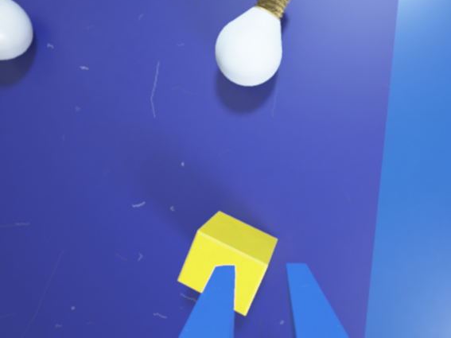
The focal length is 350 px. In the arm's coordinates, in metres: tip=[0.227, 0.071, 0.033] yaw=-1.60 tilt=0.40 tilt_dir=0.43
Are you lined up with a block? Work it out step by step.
Block: at (229, 249)
Where the gripper would land: (289, 198)
Error right in the image ≈ -0.028 m
Error up in the image ≈ -0.019 m
Image right, in the arm's axes = (cos(yaw), sin(yaw)) = (cos(-1.60), sin(-1.60)) = (-0.029, -1.000)
Image up, in the arm's axes = (-sin(yaw), cos(yaw)) = (1.000, -0.029)
Move = error right * image right + error up * image up = -0.028 * (-0.029, -1.000) + (-0.019) * (1.000, -0.029) = (-0.018, 0.029) m
New position = tip + move = (0.227, 0.071) + (-0.018, 0.029) = (0.209, 0.100) m
Distance to move = sqrt((-0.018)^2 + 0.029^2) = 0.034 m
Lined up (within 0.02 m)? 0.034 >= 0.02, so no
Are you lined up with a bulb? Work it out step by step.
Bulb: at (254, 38)
Where the gripper would land: (289, 198)
Error right in the image ≈ -0.013 m
Error up in the image ≈ 0.090 m
Image right, in the arm's axes = (cos(yaw), sin(yaw)) = (cos(-1.60), sin(-1.60)) = (-0.029, -1.000)
Image up, in the arm's axes = (-sin(yaw), cos(yaw)) = (1.000, -0.029)
Move = error right * image right + error up * image up = -0.013 * (-0.029, -1.000) + 0.090 * (1.000, -0.029) = (0.090, 0.010) m
New position = tip + move = (0.227, 0.071) + (0.090, 0.010) = (0.317, 0.081) m
Distance to move = sqrt(0.090^2 + 0.010^2) = 0.091 m
Lined up (within 0.02 m)? 0.091 >= 0.02, so no
